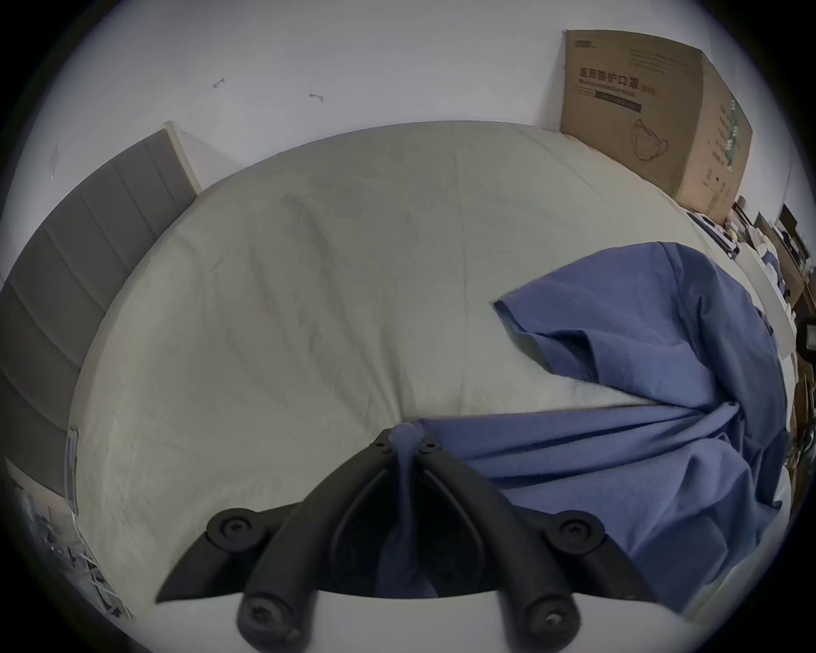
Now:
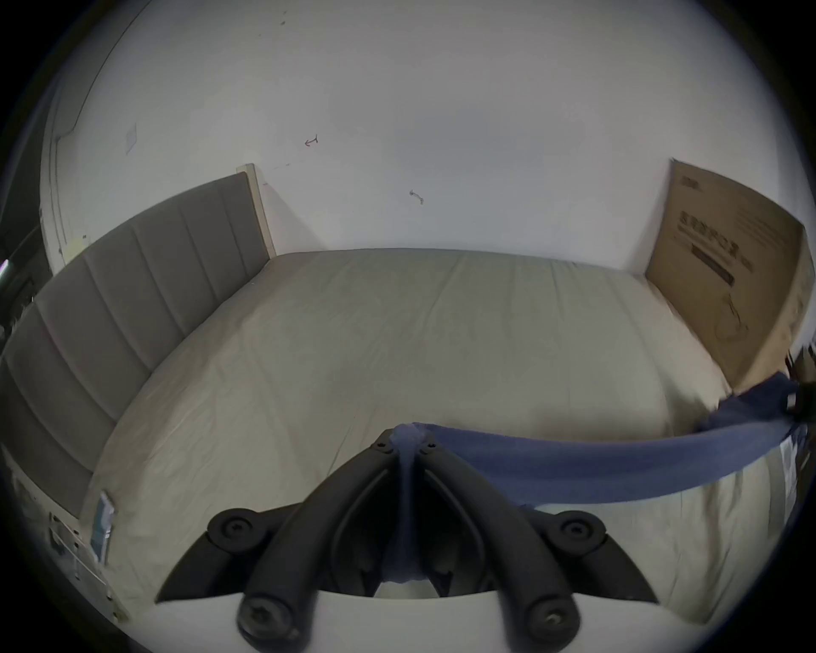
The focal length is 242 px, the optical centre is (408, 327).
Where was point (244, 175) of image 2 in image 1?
[164, 131]
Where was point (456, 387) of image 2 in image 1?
[349, 173]
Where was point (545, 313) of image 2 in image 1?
[440, 137]
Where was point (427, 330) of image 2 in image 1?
[328, 162]
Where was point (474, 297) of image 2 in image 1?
[372, 141]
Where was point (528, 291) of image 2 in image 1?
[426, 132]
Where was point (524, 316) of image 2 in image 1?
[419, 140]
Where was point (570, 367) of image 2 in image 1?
[464, 152]
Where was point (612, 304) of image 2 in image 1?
[515, 134]
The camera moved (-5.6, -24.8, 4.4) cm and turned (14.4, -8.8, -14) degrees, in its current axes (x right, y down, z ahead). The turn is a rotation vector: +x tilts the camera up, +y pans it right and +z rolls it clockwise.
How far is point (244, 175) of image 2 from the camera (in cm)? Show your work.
Same point in image 1: (164, 131)
Lens distortion: too large to triangulate
Estimated depth ≈ 60.5 cm
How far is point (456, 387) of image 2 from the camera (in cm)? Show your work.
Same point in image 1: (349, 173)
Lens distortion: too large to triangulate
Estimated depth ≈ 33.6 cm
